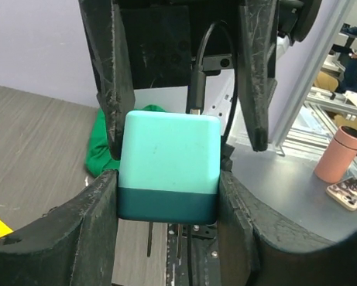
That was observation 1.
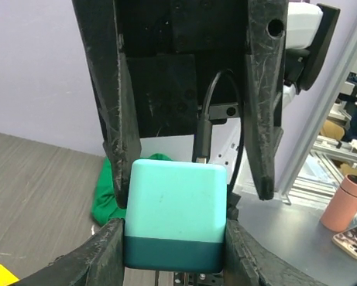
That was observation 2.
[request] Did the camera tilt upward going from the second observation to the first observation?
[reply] no
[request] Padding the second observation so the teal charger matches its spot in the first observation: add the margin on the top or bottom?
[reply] bottom
